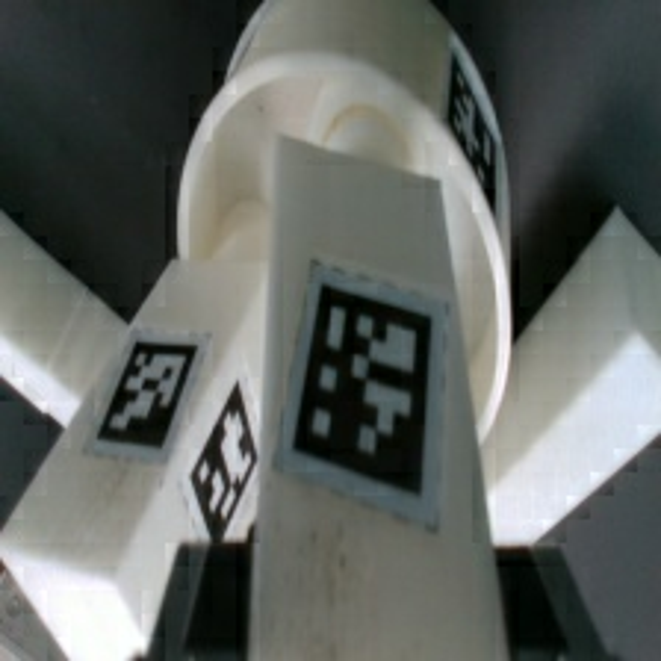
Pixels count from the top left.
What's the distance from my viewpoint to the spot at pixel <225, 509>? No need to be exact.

13cm.

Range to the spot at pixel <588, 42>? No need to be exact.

12cm.

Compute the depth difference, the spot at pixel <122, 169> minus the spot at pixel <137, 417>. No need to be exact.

6cm.

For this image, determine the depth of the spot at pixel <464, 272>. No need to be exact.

15cm.

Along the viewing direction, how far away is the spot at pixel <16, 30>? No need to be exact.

17cm.

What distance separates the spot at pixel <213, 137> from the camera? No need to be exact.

13cm.

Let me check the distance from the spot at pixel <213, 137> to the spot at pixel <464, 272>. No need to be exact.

8cm.

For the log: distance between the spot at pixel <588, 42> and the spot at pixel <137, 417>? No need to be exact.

13cm.

